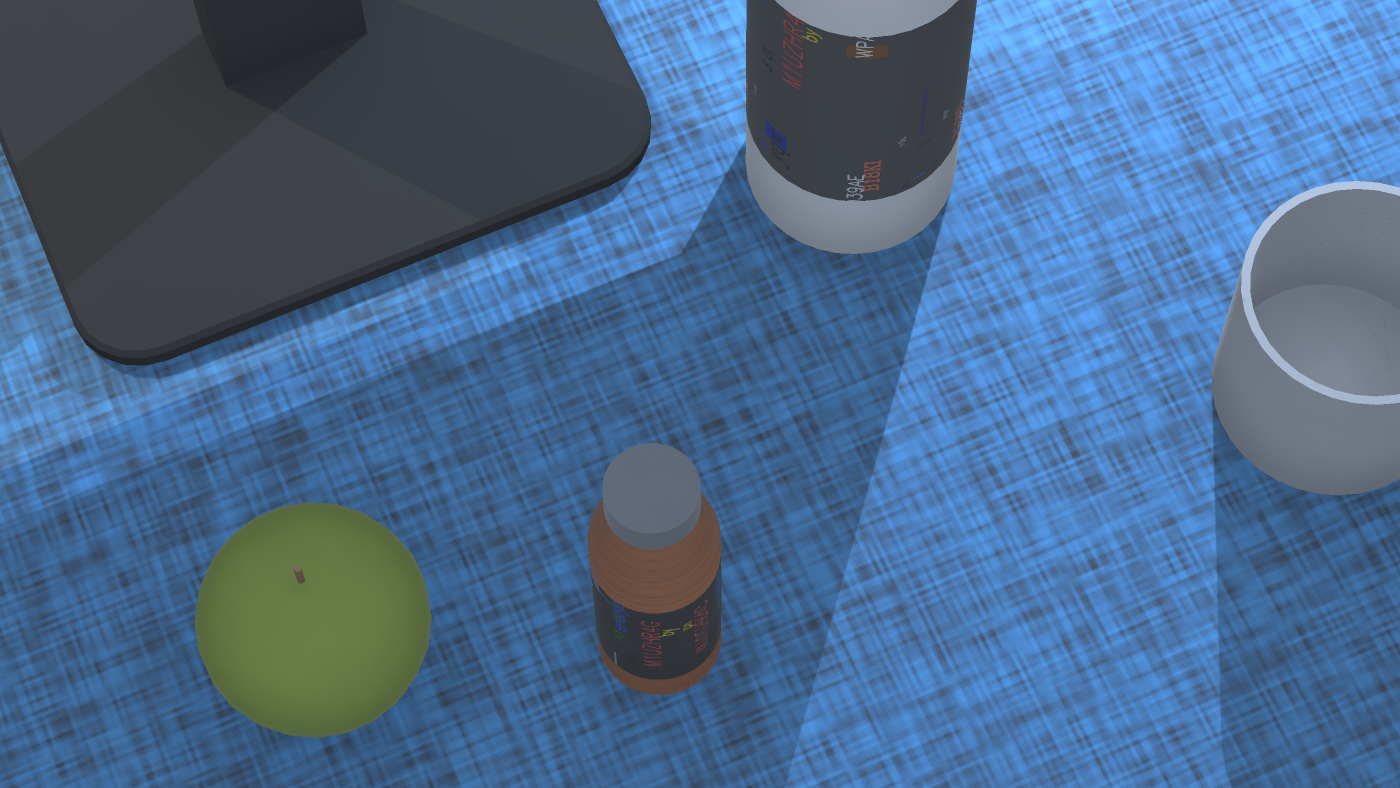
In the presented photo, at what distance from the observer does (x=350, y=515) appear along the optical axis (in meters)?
1.095

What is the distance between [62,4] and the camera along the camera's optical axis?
1234mm

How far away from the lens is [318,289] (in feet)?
3.888

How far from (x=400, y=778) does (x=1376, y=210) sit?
1.246 ft

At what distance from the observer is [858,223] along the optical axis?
1178 millimetres

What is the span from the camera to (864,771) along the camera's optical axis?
1.118 metres

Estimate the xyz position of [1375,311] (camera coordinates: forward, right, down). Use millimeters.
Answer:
(1183, 238, -29)

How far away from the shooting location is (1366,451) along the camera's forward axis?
1.125 m

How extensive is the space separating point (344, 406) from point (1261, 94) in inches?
13.85

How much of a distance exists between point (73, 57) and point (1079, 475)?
0.395 meters

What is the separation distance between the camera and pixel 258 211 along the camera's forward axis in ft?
3.927

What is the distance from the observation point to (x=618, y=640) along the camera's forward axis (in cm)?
109.4

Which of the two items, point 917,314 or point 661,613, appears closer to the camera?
point 661,613

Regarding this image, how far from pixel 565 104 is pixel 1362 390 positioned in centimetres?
30.1

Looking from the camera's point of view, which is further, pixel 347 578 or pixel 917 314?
pixel 917 314

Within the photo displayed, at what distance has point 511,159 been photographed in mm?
1205

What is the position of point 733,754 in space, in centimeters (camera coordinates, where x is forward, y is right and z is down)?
(112.1, 1.1, 12.0)

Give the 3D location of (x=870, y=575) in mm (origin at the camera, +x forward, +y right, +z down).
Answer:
(1147, 58, 62)

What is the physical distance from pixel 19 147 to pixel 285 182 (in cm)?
9.8

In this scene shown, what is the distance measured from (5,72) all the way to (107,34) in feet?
0.129
